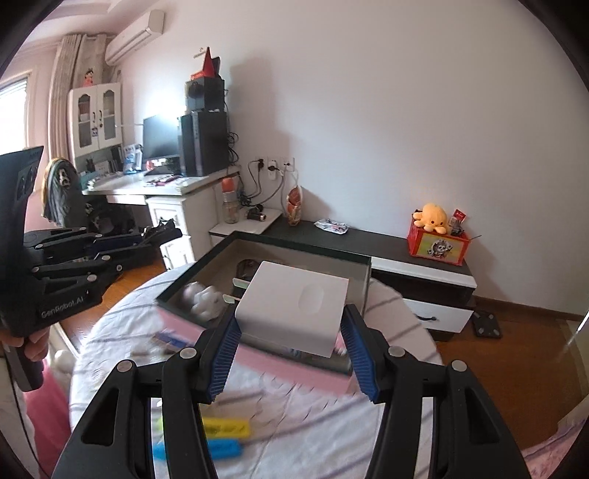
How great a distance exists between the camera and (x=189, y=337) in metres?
0.284

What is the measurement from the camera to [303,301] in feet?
0.346

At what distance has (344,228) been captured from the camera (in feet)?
4.175

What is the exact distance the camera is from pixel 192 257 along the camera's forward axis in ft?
3.792

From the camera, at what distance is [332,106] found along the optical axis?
40.84 inches

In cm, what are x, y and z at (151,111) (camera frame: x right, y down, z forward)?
(-118.9, -121.1, 139.4)

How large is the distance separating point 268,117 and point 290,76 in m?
0.292

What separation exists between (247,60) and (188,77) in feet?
1.691

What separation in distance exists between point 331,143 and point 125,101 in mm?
2067

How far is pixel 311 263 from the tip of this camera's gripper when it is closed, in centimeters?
30.4

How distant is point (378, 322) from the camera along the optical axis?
1.052ft

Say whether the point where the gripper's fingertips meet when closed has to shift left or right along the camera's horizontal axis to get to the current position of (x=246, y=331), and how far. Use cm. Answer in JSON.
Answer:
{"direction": "left", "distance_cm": 2.2}

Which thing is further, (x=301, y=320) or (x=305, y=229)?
(x=305, y=229)

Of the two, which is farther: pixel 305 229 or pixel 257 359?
pixel 305 229

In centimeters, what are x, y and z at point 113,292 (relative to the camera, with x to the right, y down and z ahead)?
(-135.8, 30.4, 133.9)

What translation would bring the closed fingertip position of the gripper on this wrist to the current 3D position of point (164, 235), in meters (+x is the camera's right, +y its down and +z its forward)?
(-0.106, -0.051, 0.040)

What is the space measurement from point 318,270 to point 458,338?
1.236 meters

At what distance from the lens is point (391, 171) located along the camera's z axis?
3.619 feet

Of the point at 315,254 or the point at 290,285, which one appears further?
the point at 315,254

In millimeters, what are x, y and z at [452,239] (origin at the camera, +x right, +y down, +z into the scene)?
(824, -67, 940)

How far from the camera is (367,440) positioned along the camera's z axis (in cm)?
17.0

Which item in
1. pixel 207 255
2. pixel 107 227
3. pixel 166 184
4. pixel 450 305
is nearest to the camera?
pixel 207 255

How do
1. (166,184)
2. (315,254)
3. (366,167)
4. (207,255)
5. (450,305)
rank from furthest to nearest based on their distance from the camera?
(366,167) > (166,184) > (450,305) > (315,254) > (207,255)

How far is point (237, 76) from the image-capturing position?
3.558 ft

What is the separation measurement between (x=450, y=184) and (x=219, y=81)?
1.448m

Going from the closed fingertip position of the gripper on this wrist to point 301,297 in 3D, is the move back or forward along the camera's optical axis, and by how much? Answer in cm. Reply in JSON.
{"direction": "back", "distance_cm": 2.2}

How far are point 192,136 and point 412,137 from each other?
1.174 m
